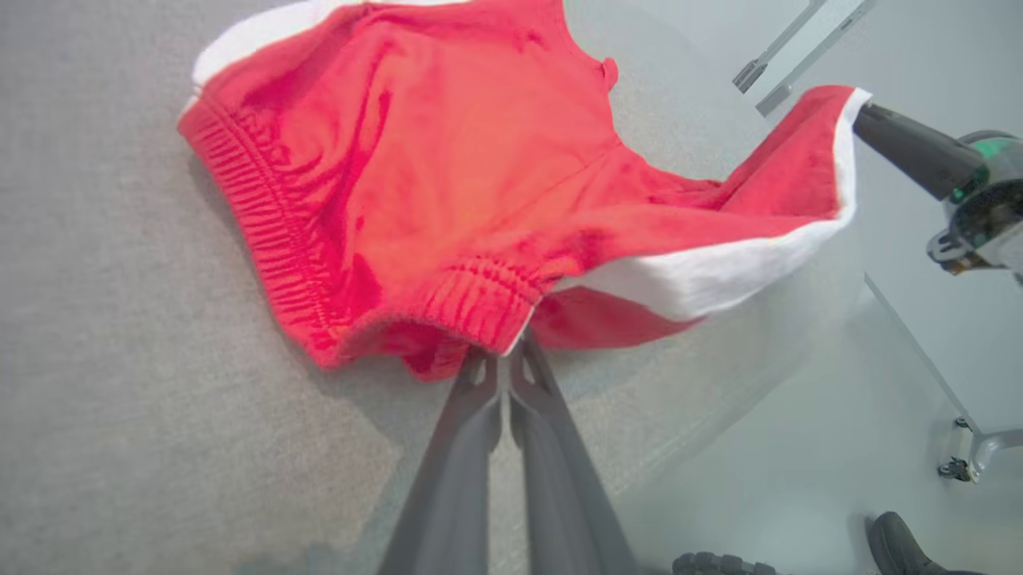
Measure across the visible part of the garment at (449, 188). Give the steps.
Actual size: about 26.2 cm
Endpoints: (223, 191), (853, 185)
Apparent size = sqrt((853 - 223)^2 + (191 - 185)^2) = 630 px
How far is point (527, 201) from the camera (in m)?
0.21
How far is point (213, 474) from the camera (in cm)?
12.3
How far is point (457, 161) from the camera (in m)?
0.20
